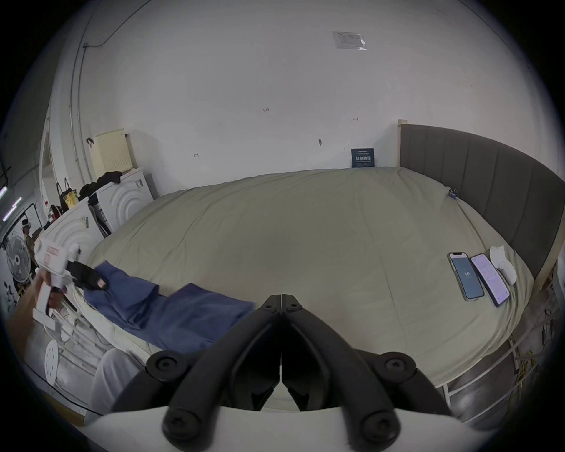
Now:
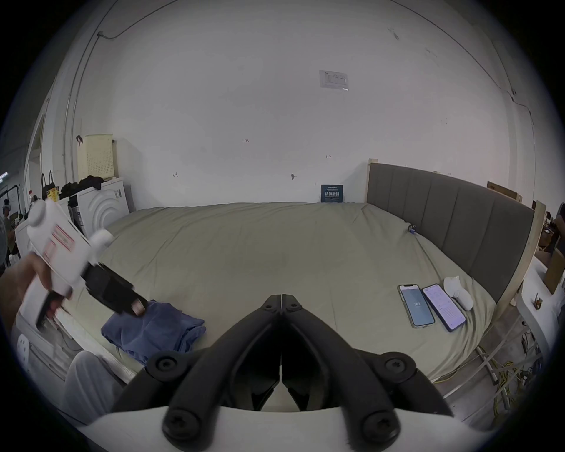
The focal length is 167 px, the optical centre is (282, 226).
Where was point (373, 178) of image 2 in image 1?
[405, 140]
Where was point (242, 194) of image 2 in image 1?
[268, 165]
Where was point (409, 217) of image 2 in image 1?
[448, 181]
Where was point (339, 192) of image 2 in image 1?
[371, 157]
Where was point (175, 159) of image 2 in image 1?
[193, 139]
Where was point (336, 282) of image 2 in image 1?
[386, 250]
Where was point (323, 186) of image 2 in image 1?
[353, 151]
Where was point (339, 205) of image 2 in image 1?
[372, 169]
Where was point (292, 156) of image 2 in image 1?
[317, 121]
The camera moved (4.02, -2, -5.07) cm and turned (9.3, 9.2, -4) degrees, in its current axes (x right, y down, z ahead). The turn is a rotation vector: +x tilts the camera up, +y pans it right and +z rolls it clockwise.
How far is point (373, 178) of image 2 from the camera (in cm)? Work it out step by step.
In image 1: (405, 140)
Lens distortion: too large to triangulate
Depth ≈ 106.9 cm
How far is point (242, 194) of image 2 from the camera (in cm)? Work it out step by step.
In image 1: (268, 165)
Lens distortion: small
Corrected for the turn = (268, 165) rotated by (-9.3, -9.2, 4) degrees = (245, 191)
Disparity in x = 245 − 242 = 3 px, too small to triangulate
Depth ≈ 129.0 cm
